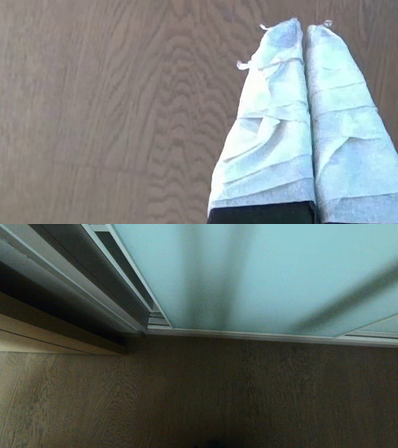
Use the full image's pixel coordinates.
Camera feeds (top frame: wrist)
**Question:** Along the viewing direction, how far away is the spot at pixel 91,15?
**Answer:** About 27.4 inches from the camera.

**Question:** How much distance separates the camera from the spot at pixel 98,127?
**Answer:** Estimated at 27.6 inches.

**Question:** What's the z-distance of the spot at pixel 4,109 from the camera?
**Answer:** Roughly 28.3 inches.

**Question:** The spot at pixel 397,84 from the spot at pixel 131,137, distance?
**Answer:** I'd say 14.6 inches.

